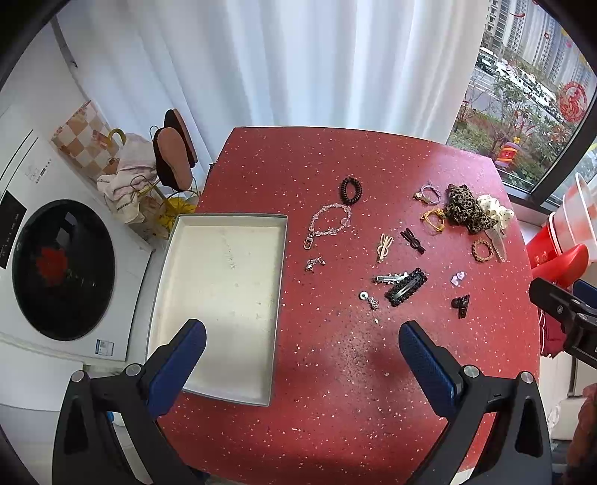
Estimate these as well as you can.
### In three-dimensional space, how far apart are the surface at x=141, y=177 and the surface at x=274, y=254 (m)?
My estimate is 0.566 metres.

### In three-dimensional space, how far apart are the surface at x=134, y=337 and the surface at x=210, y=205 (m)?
My estimate is 0.879 metres.

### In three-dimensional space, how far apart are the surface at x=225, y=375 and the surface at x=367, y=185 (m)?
My estimate is 0.421 metres.

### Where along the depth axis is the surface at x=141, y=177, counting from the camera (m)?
It's about 0.580 metres away.

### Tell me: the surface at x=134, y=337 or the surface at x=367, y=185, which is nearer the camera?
Pretty sure it's the surface at x=367, y=185.

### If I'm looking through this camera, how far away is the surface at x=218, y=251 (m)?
Looks like 0.380 metres.

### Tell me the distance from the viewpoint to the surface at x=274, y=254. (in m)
Its depth is about 0.373 metres.

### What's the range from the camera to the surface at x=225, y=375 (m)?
It's about 0.298 metres away.

